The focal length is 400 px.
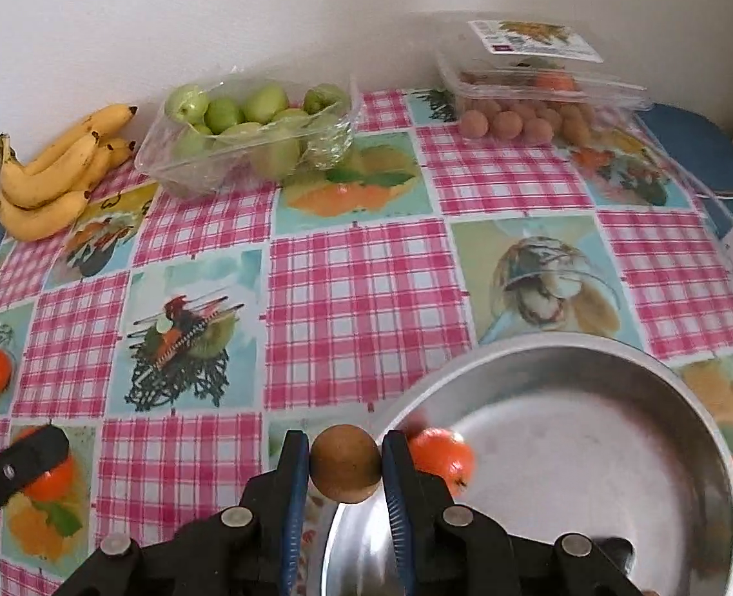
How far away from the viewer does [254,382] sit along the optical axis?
226mm

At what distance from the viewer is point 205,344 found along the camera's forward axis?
24.4 cm

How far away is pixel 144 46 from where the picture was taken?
0.305 meters

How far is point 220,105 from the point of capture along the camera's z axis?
33.8 centimetres

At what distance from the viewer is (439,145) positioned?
12.87 inches

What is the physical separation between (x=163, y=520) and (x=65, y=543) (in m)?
0.094

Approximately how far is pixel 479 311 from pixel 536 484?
10.8cm

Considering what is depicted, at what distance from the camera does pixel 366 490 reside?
0.116 metres

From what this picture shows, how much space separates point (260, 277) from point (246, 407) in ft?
0.304

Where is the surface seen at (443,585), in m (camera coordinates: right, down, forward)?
(0.016, 0.054, 0.060)

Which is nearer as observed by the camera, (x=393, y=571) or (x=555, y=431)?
(x=393, y=571)

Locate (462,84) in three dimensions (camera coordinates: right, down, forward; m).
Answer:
(0.073, -0.160, 0.258)

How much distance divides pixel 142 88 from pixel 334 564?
18.45 inches

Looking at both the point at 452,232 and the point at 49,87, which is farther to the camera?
the point at 49,87

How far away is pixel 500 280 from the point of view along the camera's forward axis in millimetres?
246

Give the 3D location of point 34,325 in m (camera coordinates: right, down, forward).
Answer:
(-0.310, 0.016, 0.274)

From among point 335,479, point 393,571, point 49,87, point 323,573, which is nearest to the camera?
point 335,479

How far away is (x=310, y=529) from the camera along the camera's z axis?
0.179m

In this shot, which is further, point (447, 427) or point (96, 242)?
point (96, 242)

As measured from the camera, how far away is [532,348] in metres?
0.185

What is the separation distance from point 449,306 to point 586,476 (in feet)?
0.429

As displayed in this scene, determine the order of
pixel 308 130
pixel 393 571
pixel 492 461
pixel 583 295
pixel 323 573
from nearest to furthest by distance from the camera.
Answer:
pixel 323 573 → pixel 393 571 → pixel 492 461 → pixel 583 295 → pixel 308 130

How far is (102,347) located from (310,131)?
224mm
